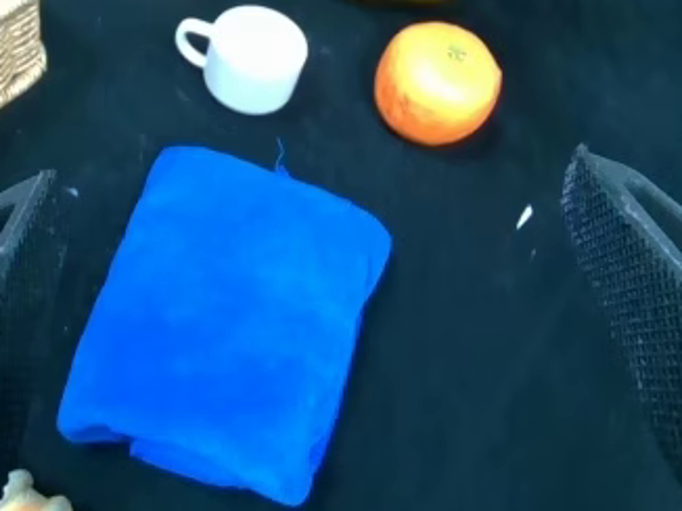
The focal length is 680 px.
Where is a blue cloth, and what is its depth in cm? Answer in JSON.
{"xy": [218, 338], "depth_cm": 28.8}
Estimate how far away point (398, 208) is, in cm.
39.0
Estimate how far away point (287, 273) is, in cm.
31.2
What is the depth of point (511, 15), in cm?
51.4
